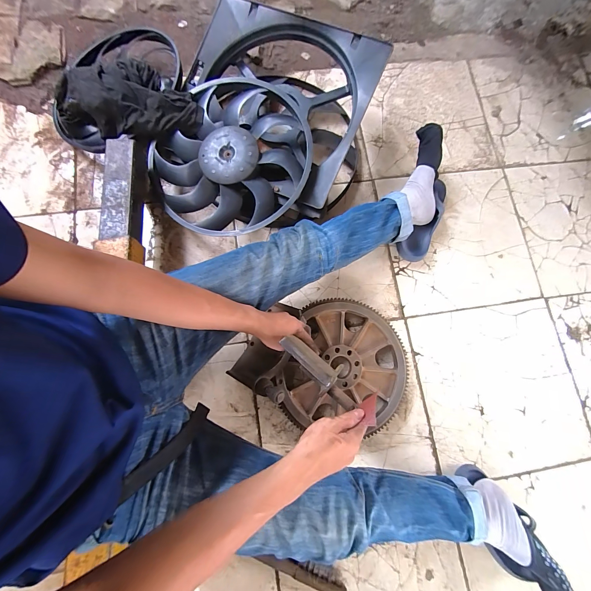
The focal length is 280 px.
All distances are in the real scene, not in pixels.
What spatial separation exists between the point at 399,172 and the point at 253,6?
22.49 inches

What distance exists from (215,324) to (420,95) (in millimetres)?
963

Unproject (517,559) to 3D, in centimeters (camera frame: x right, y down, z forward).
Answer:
(43.5, 51.8, 55.0)

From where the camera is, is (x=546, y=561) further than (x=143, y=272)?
Yes

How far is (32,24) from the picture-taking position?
0.815 metres

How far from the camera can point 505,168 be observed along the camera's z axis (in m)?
0.847

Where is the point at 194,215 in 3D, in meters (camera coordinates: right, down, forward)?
(-0.269, -0.215, 0.751)

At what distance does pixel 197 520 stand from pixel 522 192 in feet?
3.560

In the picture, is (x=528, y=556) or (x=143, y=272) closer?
(x=143, y=272)

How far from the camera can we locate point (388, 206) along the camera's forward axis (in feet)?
2.208

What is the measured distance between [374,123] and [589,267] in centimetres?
74.3

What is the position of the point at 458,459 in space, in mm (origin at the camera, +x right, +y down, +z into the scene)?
(387, 390, 665)

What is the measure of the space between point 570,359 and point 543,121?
0.726m

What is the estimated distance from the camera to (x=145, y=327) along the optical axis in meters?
0.417

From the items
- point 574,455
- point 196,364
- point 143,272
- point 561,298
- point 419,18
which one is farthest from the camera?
point 419,18

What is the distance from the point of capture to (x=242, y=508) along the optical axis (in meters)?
0.313

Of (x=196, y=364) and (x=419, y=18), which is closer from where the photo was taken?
(x=196, y=364)

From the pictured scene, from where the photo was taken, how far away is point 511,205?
2.685ft

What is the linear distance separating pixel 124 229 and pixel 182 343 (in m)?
0.295

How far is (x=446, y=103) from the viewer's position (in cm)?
88.1

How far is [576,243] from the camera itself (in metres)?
0.803

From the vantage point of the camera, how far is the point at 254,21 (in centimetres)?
73.3

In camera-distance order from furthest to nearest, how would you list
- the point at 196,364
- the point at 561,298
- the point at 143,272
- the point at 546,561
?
1. the point at 561,298
2. the point at 546,561
3. the point at 196,364
4. the point at 143,272
